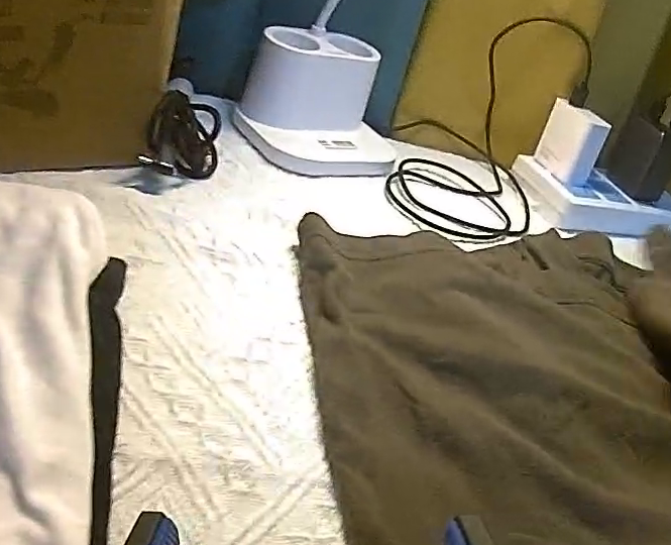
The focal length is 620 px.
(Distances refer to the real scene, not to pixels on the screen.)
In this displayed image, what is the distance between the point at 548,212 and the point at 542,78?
0.107 metres

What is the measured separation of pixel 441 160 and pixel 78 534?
15.80 inches

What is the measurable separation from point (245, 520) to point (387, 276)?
145 millimetres

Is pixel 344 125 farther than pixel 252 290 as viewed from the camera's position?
Yes

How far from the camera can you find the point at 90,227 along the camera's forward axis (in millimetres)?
231

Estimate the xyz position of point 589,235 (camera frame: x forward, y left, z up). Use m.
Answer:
(0.381, -0.165, 0.028)

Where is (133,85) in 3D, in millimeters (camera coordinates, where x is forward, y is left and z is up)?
(313, 106, 104)

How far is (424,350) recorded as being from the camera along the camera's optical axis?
0.861 ft

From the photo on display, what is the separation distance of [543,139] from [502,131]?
3.6 cm

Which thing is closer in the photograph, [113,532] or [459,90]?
[113,532]

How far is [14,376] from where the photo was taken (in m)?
0.175

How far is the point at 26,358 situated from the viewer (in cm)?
18.3

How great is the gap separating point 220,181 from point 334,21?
161 mm

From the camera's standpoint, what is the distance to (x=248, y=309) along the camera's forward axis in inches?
10.72

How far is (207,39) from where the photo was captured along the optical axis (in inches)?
16.62

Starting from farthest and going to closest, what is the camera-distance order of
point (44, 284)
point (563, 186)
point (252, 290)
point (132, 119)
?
point (563, 186)
point (132, 119)
point (252, 290)
point (44, 284)

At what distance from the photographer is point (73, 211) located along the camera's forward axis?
23.2 centimetres

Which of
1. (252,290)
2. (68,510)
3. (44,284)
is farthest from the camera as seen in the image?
(252,290)

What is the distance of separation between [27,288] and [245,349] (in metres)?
0.092

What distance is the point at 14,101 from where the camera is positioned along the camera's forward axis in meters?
0.284

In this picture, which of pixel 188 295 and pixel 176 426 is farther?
pixel 188 295

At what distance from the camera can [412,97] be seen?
0.486 meters

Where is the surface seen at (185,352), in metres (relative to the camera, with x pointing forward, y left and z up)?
(0.241, 0.060, -0.031)
